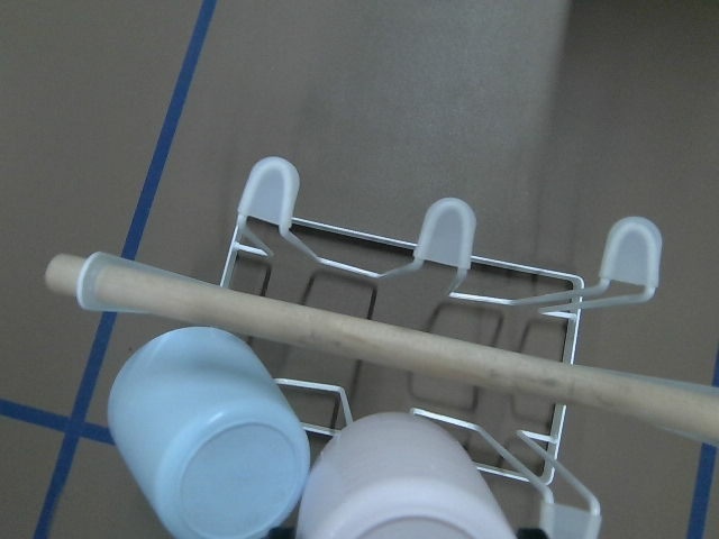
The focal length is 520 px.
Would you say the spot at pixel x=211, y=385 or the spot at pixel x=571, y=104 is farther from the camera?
The spot at pixel x=571, y=104.

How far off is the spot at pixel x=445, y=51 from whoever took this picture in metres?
0.369 metres.

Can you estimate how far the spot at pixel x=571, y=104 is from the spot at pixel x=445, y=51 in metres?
0.096 metres.

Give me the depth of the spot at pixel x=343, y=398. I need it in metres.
0.337 metres.

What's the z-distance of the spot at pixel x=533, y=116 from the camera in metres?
0.362 metres.

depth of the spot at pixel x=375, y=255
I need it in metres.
0.349 metres.

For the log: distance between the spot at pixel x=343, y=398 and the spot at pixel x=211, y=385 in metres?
0.146 metres.

